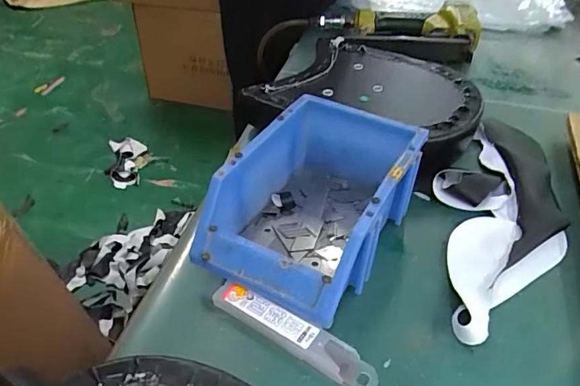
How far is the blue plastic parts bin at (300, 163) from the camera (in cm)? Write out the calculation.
Edge pixels: (357, 109), (260, 294)
True span ≈ 17.0 cm
Span in the image = √((357 − 260)² + (294 − 109)²) = 209 px
Focal length ≈ 470 px
Depth = focal length × true span ÷ span in the image = 470 × 17.0 ÷ 209 = 38.2 cm
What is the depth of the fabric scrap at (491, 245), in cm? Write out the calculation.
Edge pixels: (494, 119), (468, 345)
True span ≈ 19.8 cm
Span in the image = √((494 − 468)² + (345 − 119)²) = 227 px
Depth = focal length × true span ÷ span in the image = 470 × 19.8 ÷ 227 = 41.0 cm
